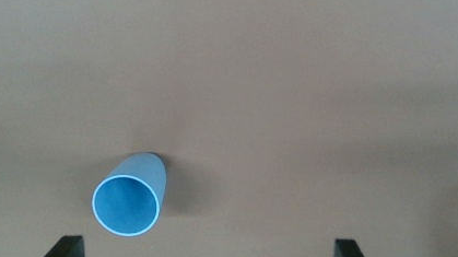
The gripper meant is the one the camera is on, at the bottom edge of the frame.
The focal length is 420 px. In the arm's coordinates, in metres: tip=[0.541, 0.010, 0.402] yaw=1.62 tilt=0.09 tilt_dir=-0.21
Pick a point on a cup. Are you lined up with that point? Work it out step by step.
Cup: pixel (127, 199)
Spot straight below the gripper: (236, 78)
Error right in the picture ≈ -0.145 m
Error up in the picture ≈ -0.152 m
Picture right, in the arm's axes = (cos(yaw), sin(yaw)) = (cos(1.62), sin(1.62)) = (-0.049, 0.999)
Picture up, in the arm's axes = (-sin(yaw), cos(yaw)) = (-0.999, -0.049)
Move = error right · picture right + error up · picture up = -0.145 · (-0.049, 0.999) + (-0.152) · (-0.999, -0.049) = (0.159, -0.137) m
Target = tip + move = (0.541, 0.010) + (0.159, -0.137) = (0.700, -0.127) m
Distance to move = √(0.159² + (-0.137)²) = 0.210 m
Lined up (within 0.02 m)? 0.210 ≥ 0.02, so no
